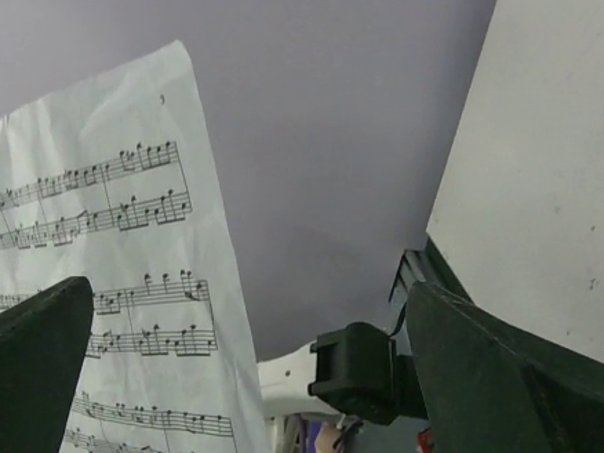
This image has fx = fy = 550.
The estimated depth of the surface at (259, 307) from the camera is 874 millimeters.
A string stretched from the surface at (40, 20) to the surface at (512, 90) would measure 605 millimeters.
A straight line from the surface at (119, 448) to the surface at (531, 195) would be 439 millimeters long.
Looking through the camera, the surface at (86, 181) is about 198 millimeters away.
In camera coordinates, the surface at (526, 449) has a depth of 87 millimeters.
